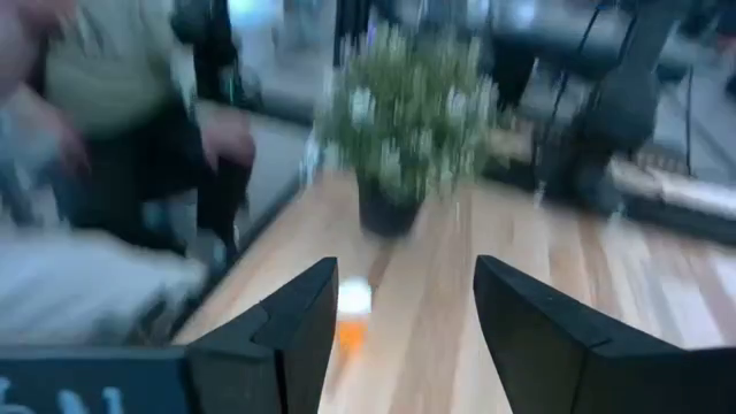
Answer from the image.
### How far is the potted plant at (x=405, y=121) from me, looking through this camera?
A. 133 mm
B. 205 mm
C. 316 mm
C.

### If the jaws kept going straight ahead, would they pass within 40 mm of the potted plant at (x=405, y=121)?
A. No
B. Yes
B.

